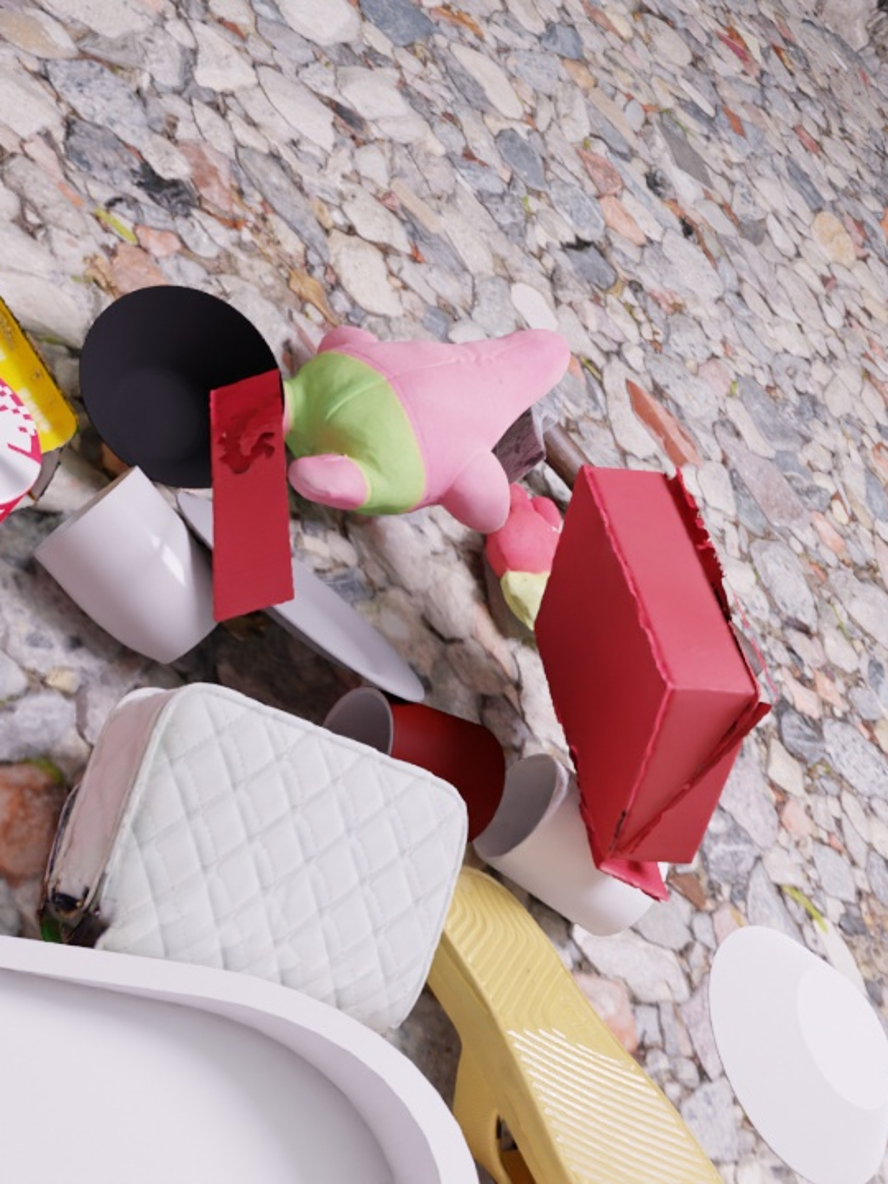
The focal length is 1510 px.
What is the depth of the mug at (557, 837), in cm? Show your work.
Edge pixels: (506, 768), (649, 911)
Actual size ≈ 12.3 cm
Apparent size = sqrt((649 - 506)^2 + (911 - 768)^2) = 202 px
Depth = focal length * actual size / apparent size = 1510 * 12.3 / 202 = 91.9 cm
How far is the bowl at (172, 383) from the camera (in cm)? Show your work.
Edge pixels: (217, 297), (125, 462)
Actual size ≈ 11.1 cm
Apparent size = sqrt((217 - 125)^2 + (462 - 297)^2) = 189 px
Depth = focal length * actual size / apparent size = 1510 * 11.1 / 189 = 88.7 cm
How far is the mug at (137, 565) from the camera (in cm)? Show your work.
Edge pixels: (83, 507), (203, 640)
Actual size ≈ 9.7 cm
Apparent size = sqrt((203 - 83)^2 + (640 - 507)^2) = 179 px
Depth = focal length * actual size / apparent size = 1510 * 9.7 / 179 = 81.8 cm
